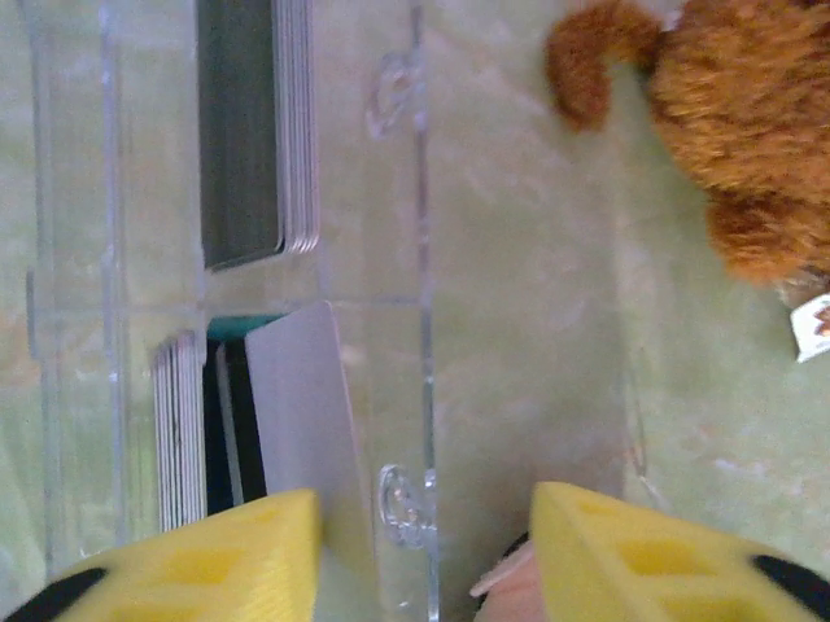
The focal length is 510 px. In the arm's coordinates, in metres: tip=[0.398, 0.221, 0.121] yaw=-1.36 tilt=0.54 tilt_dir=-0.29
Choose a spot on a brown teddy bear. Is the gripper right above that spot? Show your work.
Brown teddy bear: at (739, 68)
Going straight down, the gripper lands at: (349, 416)
Gap right in the image ≈ 0.128 m
Gap up in the image ≈ 0.121 m
Image right, in the arm's axes = (cos(yaw), sin(yaw)) = (cos(-1.36), sin(-1.36)) = (0.209, -0.978)
Image up, in the arm's axes = (-sin(yaw), cos(yaw)) = (0.978, 0.209)
Move = gap right × image right + gap up × image up = 0.128 × (0.209, -0.978) + 0.121 × (0.978, 0.209) = (0.145, -0.100) m
Target = tip + move = (0.398, 0.221) + (0.145, -0.100) = (0.543, 0.121) m
Distance to move = √(0.145² + (-0.100)²) = 0.176 m
Lined up (within 0.02 m)? 0.176 ≥ 0.02, so no
